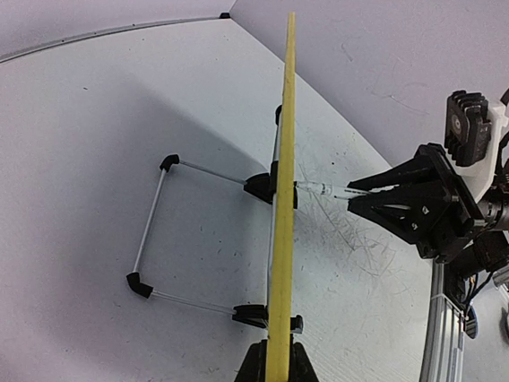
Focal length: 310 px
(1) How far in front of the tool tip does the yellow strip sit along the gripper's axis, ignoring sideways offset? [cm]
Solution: 0.6cm
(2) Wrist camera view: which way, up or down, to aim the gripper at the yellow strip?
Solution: Up
